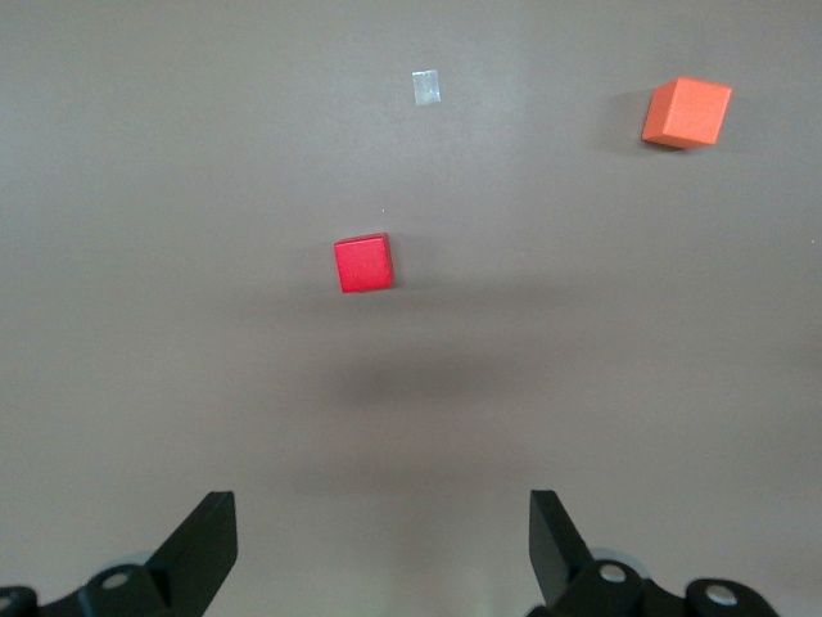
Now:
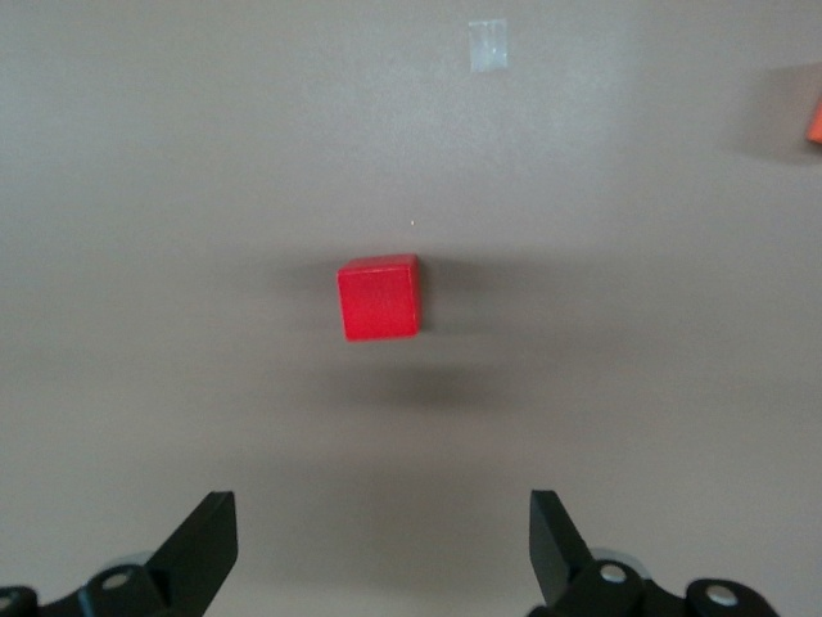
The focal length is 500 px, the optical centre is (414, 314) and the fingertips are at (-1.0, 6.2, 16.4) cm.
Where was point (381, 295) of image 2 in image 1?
[364, 258]
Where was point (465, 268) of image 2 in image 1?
[422, 240]
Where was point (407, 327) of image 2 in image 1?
[384, 280]
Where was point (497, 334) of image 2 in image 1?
[449, 287]
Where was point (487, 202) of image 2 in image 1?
[434, 193]
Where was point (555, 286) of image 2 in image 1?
[487, 251]
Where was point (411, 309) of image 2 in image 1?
[386, 267]
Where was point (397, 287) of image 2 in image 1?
[375, 252]
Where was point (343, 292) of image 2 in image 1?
[338, 258]
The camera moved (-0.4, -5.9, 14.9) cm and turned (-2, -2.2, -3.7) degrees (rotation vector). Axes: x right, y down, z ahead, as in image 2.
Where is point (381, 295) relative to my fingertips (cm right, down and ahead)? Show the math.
Same point in image 1: (364, 258)
Lens distortion: small
With the camera's turn undone = (364, 258) rotated by (2, 2.2, 3.7) degrees = (387, 238)
Disparity in y = 238 - 295 = -57 px
Pixels from centre = 238 - 314 = -76 px
Depth = (focal length * move down - pixels from centre * move ahead) / disparity = (500 * (-5.9) - (-76) * 14.9) / (-57) = (-2950 - (-1132.4)) / (-57) = -1817.6 / (-57) = 31.9 cm
Right of the camera = (x - centre x) * depth / focal length = (381 - 414) * 31.9 / 500 = -2.1 cm
Down from the camera = (y - centre y) * depth / focal length = (295 - 314) * 31.9 / 500 = -1.2 cm
From the fingertips = (right, down, depth) - fingertips = (-2.1, -1.2, 31.9) - (-1.0, 6.2, 16.4) = (-1.1, -7.4, 15.5) cm
Between the fingers? no
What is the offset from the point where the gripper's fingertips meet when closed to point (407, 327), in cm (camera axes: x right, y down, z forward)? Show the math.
Same point in image 1: (384, 280)
Lens distortion: small
With the camera's turn undone = (384, 280) rotated by (2, 2.2, 3.7) degrees = (406, 261)
Disparity in y = 261 - 327 = -66 px
Pixels from centre = 261 - 314 = -53 px
Depth = (focal length * move down - pixels from centre * move ahead) / disparity = (500 * (-5.9) - (-53) * 14.9) / (-66) = (-2950 - (-789.7)) / (-66) = -2160.3 / (-66) = 32.7 cm
Right of the camera = (x - centre x) * depth / focal length = (407 - 414) * 32.7 / 500 = -0.5 cm
Down from the camera = (y - centre y) * depth / focal length = (327 - 314) * 32.7 / 500 = 0.9 cm
From the fingertips = (right, down, depth) - fingertips = (-0.5, 0.9, 32.7) - (-1.0, 6.2, 16.4) = (0.5, -5.3, 16.3) cm
Between the fingers? no
